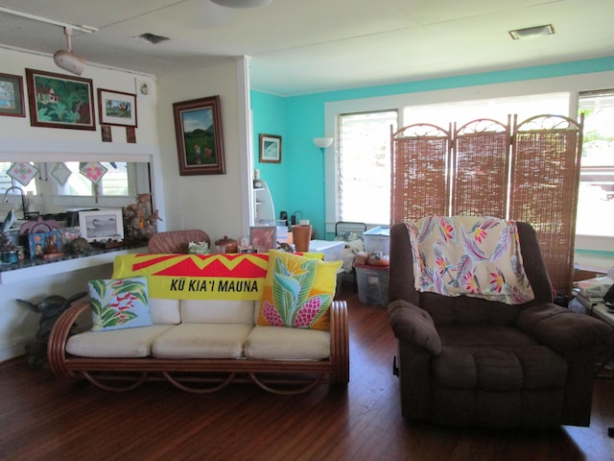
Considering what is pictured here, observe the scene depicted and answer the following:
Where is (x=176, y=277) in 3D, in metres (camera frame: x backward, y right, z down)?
(-2.97, -0.93, 0.33)

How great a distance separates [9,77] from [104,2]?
1283 millimetres

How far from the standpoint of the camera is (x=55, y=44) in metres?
3.04

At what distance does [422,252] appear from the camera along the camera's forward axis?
277 centimetres

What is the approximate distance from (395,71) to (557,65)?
5.13ft

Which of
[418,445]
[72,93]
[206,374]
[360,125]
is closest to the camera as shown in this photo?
[418,445]

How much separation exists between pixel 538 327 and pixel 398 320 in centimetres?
80

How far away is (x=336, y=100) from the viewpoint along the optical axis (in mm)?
5332

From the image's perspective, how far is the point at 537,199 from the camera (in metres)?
3.26

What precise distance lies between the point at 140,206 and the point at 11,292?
1.23 meters

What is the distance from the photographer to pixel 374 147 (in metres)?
5.25

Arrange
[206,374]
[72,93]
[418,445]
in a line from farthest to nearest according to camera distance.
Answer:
[72,93] → [206,374] → [418,445]

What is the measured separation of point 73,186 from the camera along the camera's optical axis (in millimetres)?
3656

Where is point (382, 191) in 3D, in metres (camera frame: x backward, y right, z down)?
(-5.25, 0.94, -0.49)

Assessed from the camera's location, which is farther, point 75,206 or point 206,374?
point 75,206

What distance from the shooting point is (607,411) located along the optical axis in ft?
7.80

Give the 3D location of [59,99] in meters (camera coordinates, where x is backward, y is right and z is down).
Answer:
(-3.37, -1.99, -1.05)

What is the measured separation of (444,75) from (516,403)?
3585 millimetres

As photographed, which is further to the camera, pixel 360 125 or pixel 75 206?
pixel 360 125

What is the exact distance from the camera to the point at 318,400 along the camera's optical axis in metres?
2.54

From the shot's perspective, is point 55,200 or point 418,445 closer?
point 418,445

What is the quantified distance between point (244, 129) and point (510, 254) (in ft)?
7.51

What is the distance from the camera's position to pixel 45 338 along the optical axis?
306cm
